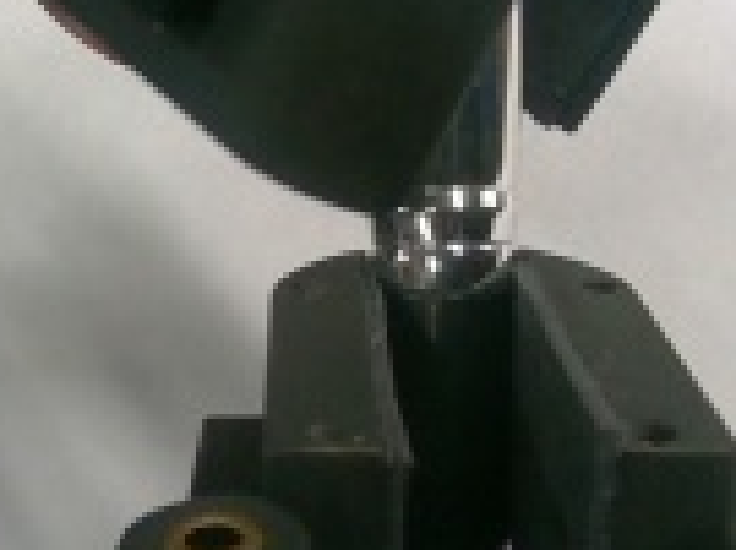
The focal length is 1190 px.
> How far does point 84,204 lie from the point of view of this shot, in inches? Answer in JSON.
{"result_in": 11.4}
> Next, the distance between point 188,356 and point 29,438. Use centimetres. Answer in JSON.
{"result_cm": 3.7}
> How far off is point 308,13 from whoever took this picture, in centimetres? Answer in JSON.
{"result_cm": 8.4}
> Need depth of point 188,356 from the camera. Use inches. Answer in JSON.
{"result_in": 9.9}
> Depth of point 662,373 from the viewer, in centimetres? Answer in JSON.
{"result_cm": 8.0}
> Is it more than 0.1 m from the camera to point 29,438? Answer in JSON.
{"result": true}
